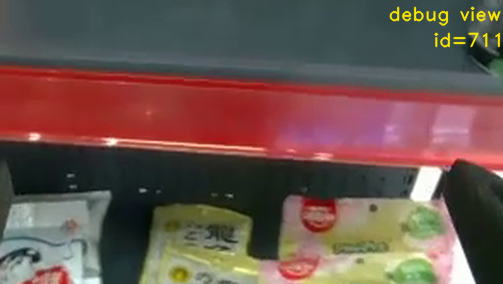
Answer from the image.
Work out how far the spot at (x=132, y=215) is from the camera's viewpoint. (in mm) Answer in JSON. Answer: {"estimate_mm": 747}
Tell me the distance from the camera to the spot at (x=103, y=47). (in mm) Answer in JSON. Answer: {"estimate_mm": 303}
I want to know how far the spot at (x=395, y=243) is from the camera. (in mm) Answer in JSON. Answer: {"estimate_mm": 526}
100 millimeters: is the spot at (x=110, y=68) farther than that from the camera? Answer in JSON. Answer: {"estimate": true}
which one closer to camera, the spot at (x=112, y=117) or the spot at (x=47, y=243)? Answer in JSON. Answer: {"estimate": "spot at (x=112, y=117)"}
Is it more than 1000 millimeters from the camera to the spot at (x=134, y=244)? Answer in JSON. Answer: {"estimate": false}
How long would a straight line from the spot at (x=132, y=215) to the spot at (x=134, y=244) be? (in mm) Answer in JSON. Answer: {"estimate_mm": 48}
